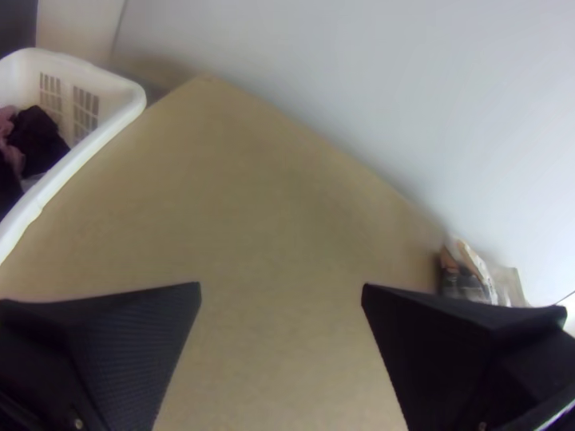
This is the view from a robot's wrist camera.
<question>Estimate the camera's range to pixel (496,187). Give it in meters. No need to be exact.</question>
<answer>0.55 m</answer>
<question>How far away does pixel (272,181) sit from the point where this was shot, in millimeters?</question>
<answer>366 mm</answer>
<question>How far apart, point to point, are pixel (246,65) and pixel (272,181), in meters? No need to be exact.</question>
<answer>0.35 m</answer>
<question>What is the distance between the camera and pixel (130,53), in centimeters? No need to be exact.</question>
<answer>57 cm</answer>
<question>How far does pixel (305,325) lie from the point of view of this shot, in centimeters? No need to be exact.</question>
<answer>27 cm</answer>
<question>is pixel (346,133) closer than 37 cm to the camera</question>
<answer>no</answer>
